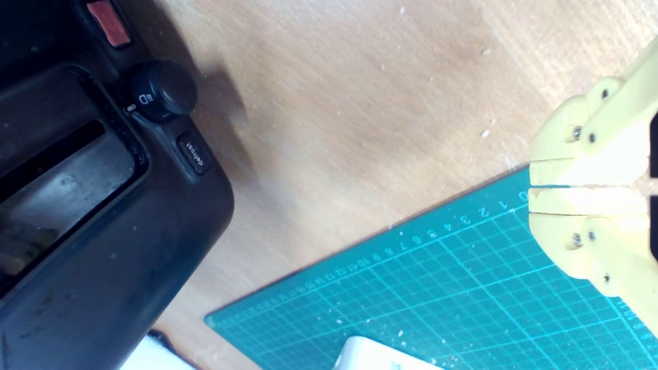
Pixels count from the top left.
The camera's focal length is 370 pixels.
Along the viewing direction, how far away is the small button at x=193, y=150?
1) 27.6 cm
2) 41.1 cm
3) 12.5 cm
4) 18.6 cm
1) 27.6 cm
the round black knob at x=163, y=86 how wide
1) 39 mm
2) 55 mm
1) 39 mm
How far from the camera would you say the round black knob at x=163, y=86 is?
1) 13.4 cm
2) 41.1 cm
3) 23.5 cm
3) 23.5 cm
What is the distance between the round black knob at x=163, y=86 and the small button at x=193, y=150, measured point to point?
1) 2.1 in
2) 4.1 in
1) 2.1 in
